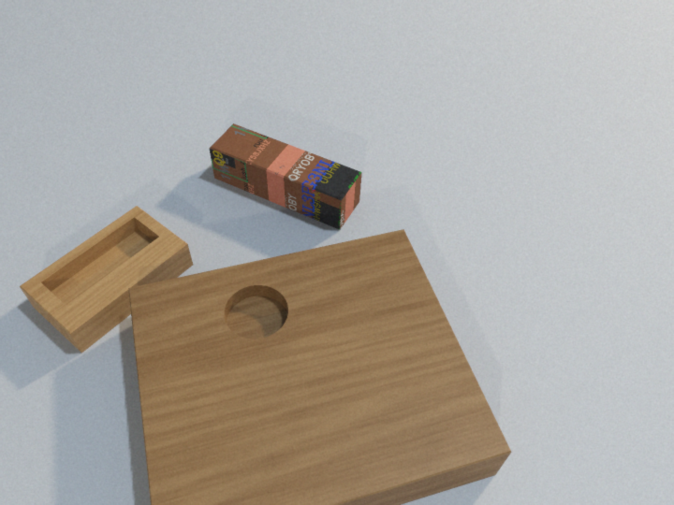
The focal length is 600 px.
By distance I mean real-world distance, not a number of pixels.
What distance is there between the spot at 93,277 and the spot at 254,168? ~10.2 centimeters
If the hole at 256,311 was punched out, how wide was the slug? ~2.9 centimeters
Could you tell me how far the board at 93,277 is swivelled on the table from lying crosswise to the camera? ~50°
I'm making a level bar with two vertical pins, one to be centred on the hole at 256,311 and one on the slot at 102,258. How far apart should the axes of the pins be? ~8.7 centimeters
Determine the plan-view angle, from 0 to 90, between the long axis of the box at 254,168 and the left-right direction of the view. ~28°
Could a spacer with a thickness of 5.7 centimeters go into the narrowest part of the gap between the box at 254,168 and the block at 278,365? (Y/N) N
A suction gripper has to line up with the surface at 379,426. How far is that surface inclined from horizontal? ~0°
